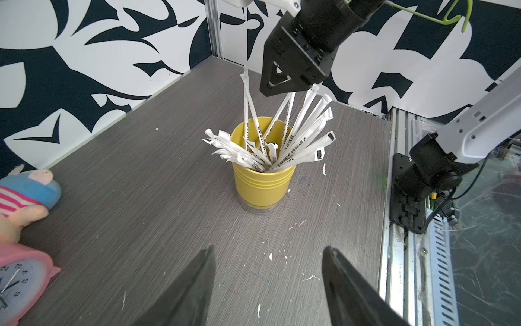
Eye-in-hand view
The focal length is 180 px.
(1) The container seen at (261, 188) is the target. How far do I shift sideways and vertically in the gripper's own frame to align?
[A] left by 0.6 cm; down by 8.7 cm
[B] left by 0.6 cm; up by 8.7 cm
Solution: [A] left by 0.6 cm; down by 8.7 cm
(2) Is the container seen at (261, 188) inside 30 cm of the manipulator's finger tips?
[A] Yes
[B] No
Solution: [A] Yes
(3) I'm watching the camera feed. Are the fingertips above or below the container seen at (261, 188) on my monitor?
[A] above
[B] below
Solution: [B] below
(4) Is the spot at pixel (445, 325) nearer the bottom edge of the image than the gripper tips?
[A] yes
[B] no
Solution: [A] yes
